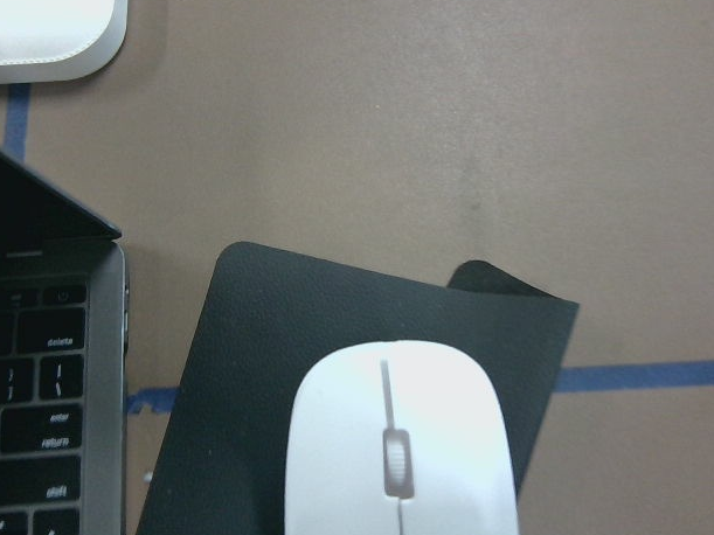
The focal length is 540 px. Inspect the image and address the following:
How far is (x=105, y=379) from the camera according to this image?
0.696 feet

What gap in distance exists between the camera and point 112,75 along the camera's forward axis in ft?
0.824

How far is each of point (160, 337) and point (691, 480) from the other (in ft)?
0.715

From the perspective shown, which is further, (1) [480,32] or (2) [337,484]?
(1) [480,32]

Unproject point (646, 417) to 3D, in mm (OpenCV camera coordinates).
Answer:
(115, 60, 214)

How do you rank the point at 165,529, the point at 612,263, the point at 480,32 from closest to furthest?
the point at 165,529 → the point at 612,263 → the point at 480,32

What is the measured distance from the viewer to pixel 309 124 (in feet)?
0.803

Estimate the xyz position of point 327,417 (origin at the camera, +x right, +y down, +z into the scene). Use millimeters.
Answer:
(-9, 47, 170)

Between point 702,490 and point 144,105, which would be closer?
point 702,490

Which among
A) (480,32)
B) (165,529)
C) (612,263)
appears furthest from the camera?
(480,32)

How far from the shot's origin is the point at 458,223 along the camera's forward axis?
233 millimetres

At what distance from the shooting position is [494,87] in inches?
9.77

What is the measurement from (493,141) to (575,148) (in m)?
0.036

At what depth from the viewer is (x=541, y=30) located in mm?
254

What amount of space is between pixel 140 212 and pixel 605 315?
0.660ft

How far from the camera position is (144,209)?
236mm

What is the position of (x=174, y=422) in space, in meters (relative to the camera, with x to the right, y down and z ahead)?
(-0.072, 0.061, 0.214)

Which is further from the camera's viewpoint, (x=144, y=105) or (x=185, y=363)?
(x=144, y=105)

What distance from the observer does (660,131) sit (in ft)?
0.793

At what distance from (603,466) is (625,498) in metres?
0.014

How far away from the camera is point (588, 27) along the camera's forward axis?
0.254 meters

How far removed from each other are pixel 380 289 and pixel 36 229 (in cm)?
13.5

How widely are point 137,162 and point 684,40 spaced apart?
257 mm
